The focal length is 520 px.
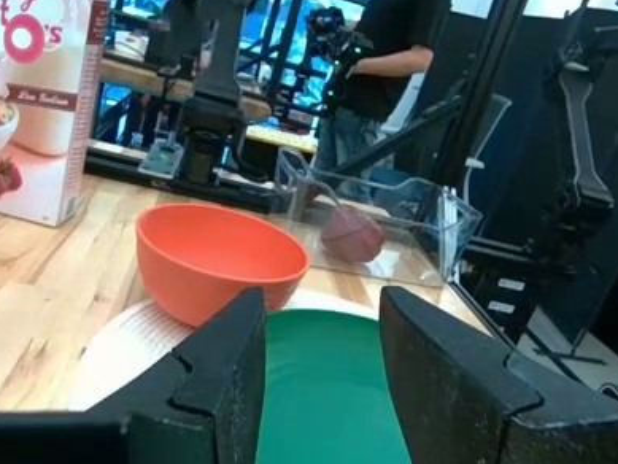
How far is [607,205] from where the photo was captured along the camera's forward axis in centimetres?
85.1

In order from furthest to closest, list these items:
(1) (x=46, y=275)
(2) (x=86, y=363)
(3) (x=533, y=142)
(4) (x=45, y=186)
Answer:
1. (3) (x=533, y=142)
2. (4) (x=45, y=186)
3. (1) (x=46, y=275)
4. (2) (x=86, y=363)

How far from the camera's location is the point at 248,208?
30.47 inches

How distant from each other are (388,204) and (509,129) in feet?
10.588

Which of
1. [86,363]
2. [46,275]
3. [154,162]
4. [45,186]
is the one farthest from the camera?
[154,162]

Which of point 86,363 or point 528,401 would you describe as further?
point 86,363

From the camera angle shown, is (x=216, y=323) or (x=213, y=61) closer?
(x=216, y=323)

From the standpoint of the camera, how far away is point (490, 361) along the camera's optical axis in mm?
73

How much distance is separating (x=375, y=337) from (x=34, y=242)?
0.343 metres

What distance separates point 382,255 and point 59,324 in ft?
1.346

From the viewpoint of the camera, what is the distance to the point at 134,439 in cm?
3.5

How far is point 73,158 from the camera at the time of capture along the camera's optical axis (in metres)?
0.529

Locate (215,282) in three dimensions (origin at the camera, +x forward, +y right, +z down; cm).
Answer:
(37.4, -6.9, 3.6)

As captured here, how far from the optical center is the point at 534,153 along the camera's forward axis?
3438mm

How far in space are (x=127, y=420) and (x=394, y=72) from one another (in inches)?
93.86

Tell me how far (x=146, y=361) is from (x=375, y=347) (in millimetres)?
181

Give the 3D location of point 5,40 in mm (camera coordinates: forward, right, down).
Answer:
(472, -293, -185)

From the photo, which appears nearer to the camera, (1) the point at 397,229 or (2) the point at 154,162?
(1) the point at 397,229

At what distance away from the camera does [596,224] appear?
0.876 metres

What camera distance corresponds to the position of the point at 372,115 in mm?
2407

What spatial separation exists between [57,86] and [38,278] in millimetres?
198

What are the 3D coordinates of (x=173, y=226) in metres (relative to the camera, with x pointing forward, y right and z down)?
(0.474, -0.127, -0.005)

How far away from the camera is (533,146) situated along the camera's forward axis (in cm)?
345.7
